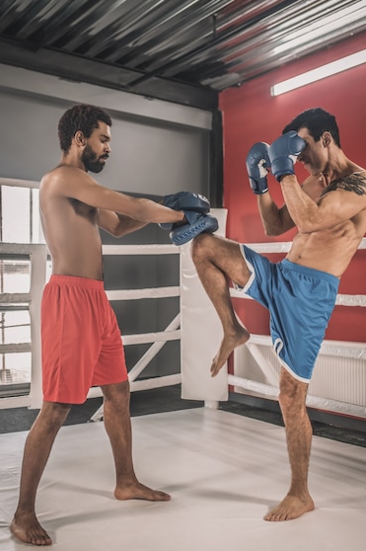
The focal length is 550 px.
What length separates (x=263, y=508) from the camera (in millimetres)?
2379

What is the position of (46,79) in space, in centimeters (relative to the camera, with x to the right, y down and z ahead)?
(-99, -142, 404)

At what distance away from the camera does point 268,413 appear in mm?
4331

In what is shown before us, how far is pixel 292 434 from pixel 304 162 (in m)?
1.24

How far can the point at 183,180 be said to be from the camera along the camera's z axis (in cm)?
491

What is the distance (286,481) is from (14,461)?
1480mm

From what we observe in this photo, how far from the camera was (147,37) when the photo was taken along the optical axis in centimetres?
399

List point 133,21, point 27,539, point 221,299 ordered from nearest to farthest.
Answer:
point 27,539 < point 221,299 < point 133,21

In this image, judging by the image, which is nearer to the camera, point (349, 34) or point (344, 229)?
point (344, 229)

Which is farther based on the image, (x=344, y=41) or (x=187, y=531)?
(x=344, y=41)

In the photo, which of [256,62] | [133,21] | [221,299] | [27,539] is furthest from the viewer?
[256,62]

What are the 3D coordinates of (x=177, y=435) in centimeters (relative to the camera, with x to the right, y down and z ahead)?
(-4, 104, 357)

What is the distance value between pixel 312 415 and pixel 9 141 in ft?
9.74

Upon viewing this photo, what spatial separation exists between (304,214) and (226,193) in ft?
8.96

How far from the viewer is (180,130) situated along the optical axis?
489cm

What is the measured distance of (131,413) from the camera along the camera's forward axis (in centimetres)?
435

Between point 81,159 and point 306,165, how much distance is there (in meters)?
1.04

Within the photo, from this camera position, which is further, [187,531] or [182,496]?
[182,496]

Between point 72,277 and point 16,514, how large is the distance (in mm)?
927

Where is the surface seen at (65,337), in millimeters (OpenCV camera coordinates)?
(-463, 243, 2187)

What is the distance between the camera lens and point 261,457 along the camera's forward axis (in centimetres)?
312

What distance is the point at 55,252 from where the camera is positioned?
2280 millimetres

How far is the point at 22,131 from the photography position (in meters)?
4.02
